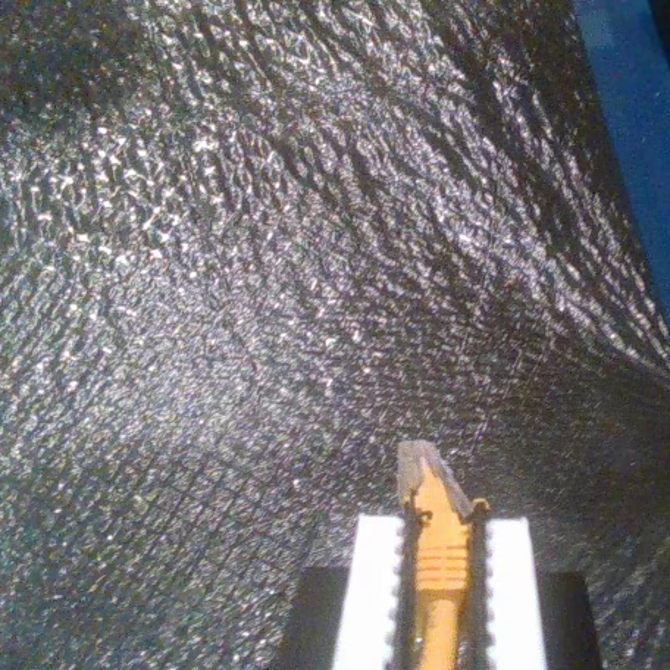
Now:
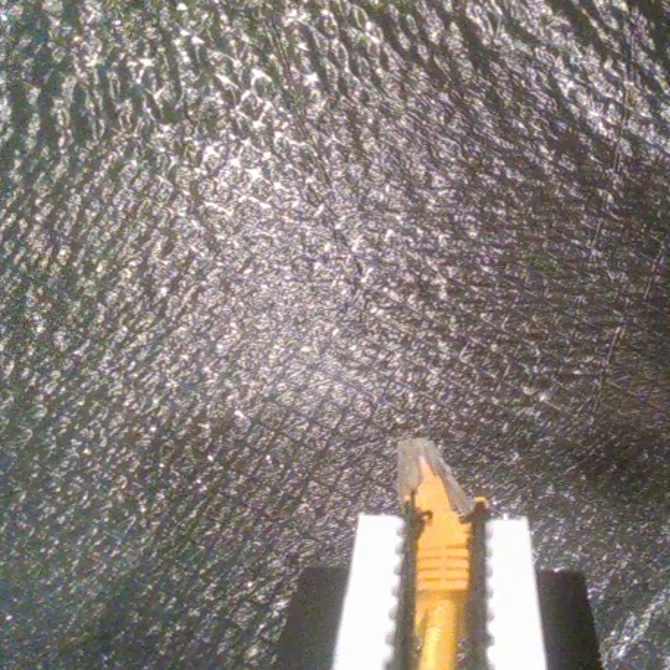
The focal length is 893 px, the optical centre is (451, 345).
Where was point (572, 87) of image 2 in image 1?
[446, 214]
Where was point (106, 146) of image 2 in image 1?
[26, 252]
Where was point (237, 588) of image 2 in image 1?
[130, 657]
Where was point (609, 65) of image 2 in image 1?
[478, 197]
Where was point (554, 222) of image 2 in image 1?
[428, 330]
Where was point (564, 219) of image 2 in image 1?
[437, 328]
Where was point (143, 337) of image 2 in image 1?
[52, 427]
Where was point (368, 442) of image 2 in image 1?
[255, 524]
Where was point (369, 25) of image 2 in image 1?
[271, 154]
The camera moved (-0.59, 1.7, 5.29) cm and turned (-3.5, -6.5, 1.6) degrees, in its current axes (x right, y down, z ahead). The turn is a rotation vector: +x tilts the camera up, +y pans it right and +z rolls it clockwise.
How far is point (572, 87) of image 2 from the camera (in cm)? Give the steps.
Match in image 1: (446, 214)
Lens distortion: small
Without the rotation = (446, 214) rotated by (3.5, 6.5, -1.6) degrees = (544, 156)
Shift in y = 156 - 87 = 69 px
Pixels from centre = 156 - 345 = -189 px
Depth = (focal length * move down - pixels from centre * move ahead) / shift = (893 * 1.7 - (-189) * 5.29) / 69 = (1518.1 - (-999.81)) / 69 = 2517.91 / 69 = 36.5 cm
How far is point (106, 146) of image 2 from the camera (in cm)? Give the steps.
Match in image 1: (26, 252)
Lens distortion: small
Without the rotation = (26, 252) rotated by (3.5, 6.5, -1.6) degrees = (139, 212)
Shift in y = 212 - 146 = 66 px
Pixels from centre = 212 - 345 = -133 px
Depth = (focal length * move down - pixels from centre * move ahead) / shift = (893 * 1.7 - (-133) * 5.29) / 66 = (1518.1 - (-703.57)) / 66 = 2221.67 / 66 = 33.7 cm
